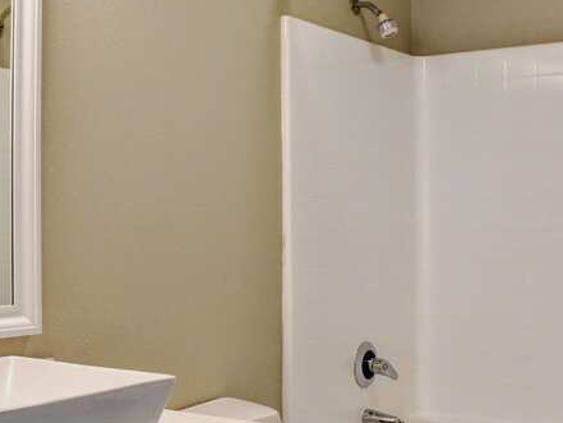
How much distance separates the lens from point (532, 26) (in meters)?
3.11

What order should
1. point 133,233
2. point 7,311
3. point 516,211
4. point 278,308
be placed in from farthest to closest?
point 516,211, point 278,308, point 133,233, point 7,311

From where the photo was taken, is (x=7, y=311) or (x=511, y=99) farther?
(x=511, y=99)

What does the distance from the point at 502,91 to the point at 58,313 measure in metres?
1.76

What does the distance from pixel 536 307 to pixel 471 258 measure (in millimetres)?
252

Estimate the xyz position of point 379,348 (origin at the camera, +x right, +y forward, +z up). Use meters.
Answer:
(0.30, 2.92, -0.41)

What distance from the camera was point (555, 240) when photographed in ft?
9.78

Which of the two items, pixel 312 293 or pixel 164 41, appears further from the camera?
pixel 312 293

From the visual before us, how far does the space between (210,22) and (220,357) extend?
2.66ft

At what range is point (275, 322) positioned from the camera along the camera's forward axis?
2529 mm

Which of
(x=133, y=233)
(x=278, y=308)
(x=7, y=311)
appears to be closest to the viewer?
(x=7, y=311)

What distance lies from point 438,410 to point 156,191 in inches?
56.3

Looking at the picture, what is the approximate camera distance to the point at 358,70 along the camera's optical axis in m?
2.86

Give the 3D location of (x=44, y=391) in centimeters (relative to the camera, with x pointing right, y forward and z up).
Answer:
(-37, 149, -28)

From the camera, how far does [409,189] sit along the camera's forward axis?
10.2ft

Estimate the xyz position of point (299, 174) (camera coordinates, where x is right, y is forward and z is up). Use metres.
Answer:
(0.05, 2.60, 0.10)

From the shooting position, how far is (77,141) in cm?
191

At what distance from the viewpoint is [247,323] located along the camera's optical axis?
95.4 inches

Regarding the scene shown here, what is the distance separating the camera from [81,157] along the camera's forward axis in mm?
1923

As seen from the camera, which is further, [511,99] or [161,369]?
[511,99]

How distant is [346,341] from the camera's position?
2757 mm

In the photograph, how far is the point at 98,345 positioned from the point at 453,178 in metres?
1.56

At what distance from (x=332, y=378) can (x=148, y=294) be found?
78cm
